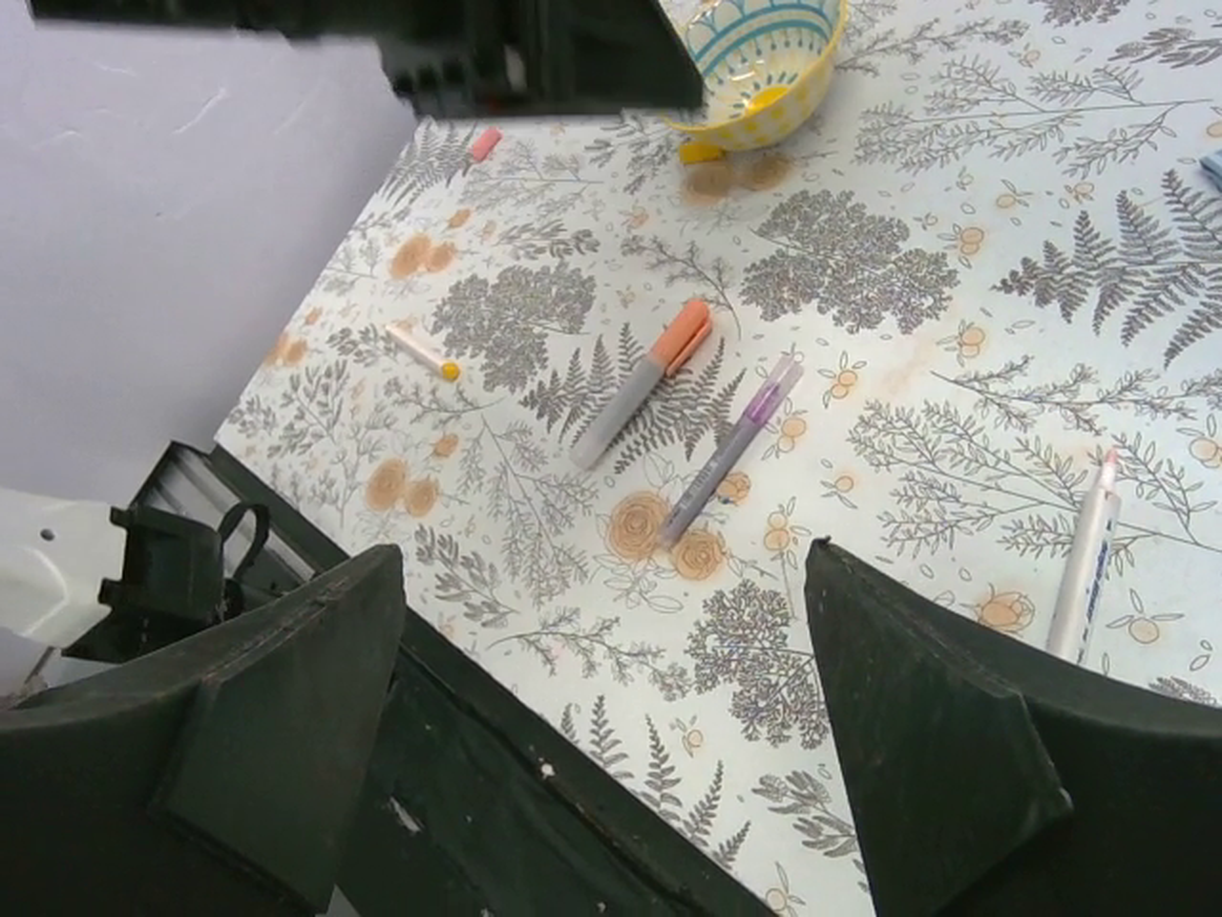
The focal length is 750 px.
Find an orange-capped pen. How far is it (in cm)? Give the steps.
Position in the image: (690, 329)
Edge pixels: (576, 463), (708, 307)
Size in the image = √((708 − 576)² + (463 − 307)²) = 204 px
Physical size ≈ 11.7 cm
Distance = focal length × physical size ÷ size in the image = 750 × 11.7 ÷ 204 = 43.0 cm
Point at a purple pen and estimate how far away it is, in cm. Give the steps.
Position in the image: (787, 373)
Edge pixels: (661, 543), (795, 362)
Size in the image = √((795 − 661)² + (543 − 362)²) = 225 px
Physical size ≈ 12.1 cm
Distance = focal length × physical size ÷ size in the image = 750 × 12.1 ÷ 225 = 40.3 cm
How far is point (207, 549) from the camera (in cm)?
44.1
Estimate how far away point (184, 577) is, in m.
0.419
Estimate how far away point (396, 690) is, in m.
0.459
